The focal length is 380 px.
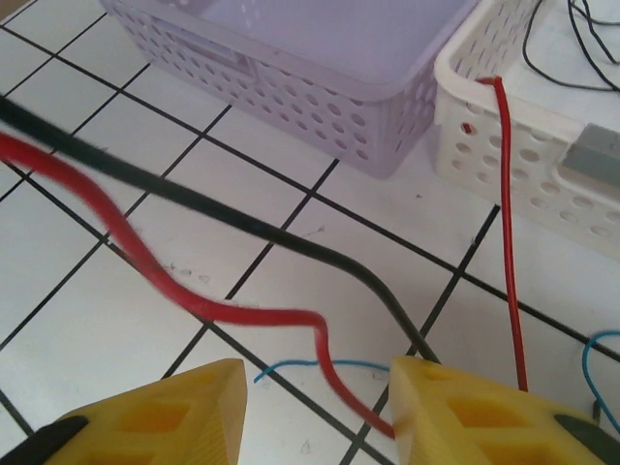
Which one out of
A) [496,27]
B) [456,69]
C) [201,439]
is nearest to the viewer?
[201,439]

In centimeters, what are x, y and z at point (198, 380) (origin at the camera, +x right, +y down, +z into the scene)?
(-2.3, 2.9, 7.8)

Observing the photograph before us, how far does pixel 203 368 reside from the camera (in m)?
0.084

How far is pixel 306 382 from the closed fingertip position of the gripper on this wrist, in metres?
0.108

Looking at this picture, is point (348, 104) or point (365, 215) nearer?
point (348, 104)

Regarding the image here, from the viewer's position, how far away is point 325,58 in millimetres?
292

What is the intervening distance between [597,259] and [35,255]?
34.0 centimetres

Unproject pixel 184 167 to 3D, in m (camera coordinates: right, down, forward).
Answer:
(-0.088, -0.049, 0.269)

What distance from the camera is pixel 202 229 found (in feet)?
0.800

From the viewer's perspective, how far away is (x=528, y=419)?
62 millimetres

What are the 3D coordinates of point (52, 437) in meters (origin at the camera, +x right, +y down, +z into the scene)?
(-0.040, 0.031, 0.059)

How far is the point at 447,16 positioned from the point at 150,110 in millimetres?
242

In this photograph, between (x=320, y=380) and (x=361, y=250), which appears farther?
(x=361, y=250)

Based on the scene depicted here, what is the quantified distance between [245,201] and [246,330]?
0.276 feet

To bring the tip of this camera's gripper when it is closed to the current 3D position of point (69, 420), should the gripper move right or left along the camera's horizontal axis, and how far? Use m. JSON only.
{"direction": "left", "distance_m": 0.043}

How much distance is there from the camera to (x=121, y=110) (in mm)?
306

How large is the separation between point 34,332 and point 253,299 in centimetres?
13.7

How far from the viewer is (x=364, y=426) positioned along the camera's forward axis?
0.181m

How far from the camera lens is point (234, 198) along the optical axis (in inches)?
9.87

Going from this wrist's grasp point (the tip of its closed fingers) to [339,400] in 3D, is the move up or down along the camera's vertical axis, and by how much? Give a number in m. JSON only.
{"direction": "down", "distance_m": 0.046}

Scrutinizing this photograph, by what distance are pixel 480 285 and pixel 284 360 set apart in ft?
0.364

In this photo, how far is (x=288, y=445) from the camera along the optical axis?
18.2 centimetres

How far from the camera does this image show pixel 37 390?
0.213 meters

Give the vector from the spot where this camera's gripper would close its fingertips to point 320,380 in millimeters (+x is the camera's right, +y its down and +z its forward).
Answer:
(3, 38, 100)

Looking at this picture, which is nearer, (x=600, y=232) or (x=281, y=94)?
(x=600, y=232)

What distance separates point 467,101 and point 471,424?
12.9 cm

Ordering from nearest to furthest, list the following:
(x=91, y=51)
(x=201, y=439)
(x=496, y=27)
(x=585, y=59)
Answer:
(x=201, y=439) → (x=496, y=27) → (x=585, y=59) → (x=91, y=51)
